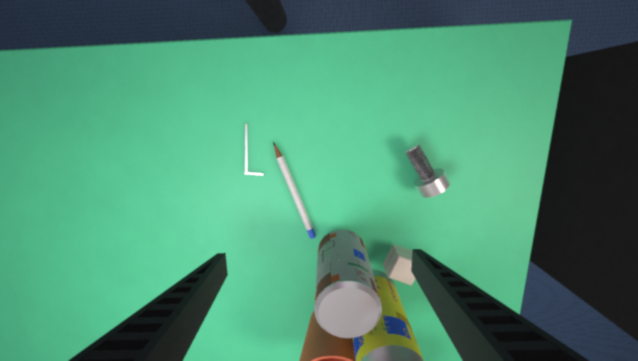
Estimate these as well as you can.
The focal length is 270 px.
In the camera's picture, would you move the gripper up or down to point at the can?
down

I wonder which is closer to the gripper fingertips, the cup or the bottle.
bottle

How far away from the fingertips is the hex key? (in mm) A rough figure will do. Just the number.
252

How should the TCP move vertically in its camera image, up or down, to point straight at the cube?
down

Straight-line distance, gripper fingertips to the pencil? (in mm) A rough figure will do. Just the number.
234

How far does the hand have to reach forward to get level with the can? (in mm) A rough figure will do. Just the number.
117

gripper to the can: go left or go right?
right

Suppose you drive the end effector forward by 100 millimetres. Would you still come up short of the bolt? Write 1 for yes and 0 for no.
1

